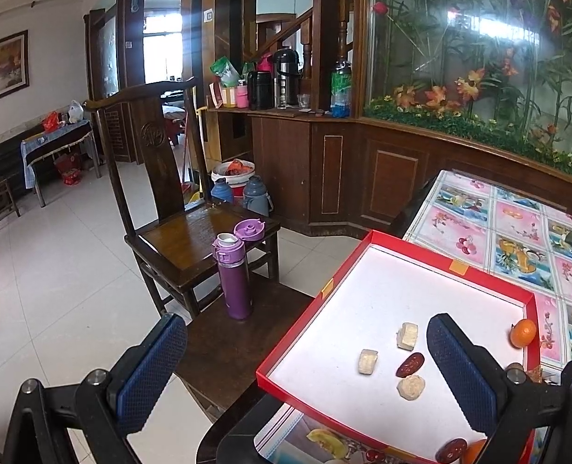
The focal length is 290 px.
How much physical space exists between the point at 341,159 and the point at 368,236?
4.063 ft

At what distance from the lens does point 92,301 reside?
1.310 metres

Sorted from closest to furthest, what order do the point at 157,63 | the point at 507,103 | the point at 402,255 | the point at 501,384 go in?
the point at 501,384
the point at 402,255
the point at 507,103
the point at 157,63

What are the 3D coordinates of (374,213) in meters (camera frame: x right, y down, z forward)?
(0.514, -0.109, 1.614)

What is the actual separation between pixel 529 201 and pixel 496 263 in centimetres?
32.2

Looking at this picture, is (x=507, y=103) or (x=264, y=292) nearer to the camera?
(x=264, y=292)

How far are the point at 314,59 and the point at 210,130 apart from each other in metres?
0.940

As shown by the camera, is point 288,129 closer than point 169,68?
Yes

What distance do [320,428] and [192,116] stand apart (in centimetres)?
108.3

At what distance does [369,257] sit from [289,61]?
1.633m

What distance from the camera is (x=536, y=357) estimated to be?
200 mm

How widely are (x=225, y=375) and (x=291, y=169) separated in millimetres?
1290

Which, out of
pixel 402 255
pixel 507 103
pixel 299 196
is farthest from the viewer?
pixel 299 196

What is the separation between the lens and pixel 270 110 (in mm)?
1554

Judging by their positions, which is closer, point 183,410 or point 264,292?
point 264,292

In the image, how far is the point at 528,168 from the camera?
0.957 meters

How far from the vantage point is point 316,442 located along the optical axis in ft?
0.623

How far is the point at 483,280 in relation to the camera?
0.315 meters

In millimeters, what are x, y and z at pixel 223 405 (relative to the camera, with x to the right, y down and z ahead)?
(-121, 320, 456)

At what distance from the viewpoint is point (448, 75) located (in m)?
1.070

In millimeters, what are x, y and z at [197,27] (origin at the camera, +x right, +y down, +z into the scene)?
(-666, -1453, 1606)

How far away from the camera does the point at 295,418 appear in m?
0.207

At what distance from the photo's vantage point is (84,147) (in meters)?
2.982
